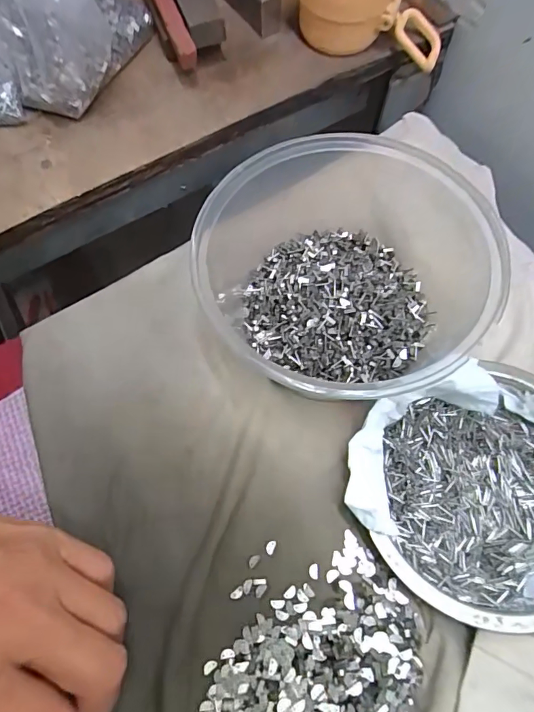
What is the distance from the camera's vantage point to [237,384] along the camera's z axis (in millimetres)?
253

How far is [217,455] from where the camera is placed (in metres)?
0.238

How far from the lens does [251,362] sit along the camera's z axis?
0.185 meters

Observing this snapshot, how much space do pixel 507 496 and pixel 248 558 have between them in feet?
0.432

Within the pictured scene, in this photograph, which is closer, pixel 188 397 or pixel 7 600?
pixel 7 600

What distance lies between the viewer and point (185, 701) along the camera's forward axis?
19.6 centimetres

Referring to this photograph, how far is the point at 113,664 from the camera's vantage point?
0.168 m

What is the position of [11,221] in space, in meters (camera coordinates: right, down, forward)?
(-0.154, -0.081, 0.266)

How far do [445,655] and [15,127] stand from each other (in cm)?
38.7

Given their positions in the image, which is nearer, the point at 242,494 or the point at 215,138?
the point at 242,494

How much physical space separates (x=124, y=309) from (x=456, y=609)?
0.240m

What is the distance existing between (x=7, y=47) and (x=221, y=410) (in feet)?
0.850

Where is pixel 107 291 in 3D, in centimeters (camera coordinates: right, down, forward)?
(-10.5, -4.2, 29.3)

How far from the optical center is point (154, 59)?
0.319 m

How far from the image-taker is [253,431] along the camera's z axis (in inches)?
9.52

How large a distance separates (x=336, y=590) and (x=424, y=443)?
0.086m

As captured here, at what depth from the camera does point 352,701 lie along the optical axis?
19.1cm

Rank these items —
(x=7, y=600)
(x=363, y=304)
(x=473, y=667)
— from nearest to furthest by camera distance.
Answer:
(x=7, y=600) → (x=473, y=667) → (x=363, y=304)

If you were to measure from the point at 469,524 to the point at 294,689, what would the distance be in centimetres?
11.0

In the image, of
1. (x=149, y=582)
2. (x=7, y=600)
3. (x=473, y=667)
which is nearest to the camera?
(x=7, y=600)

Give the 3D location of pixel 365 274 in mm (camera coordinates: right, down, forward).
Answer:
(55, -46, 249)

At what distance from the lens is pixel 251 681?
0.197 meters

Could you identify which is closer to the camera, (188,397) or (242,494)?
(242,494)
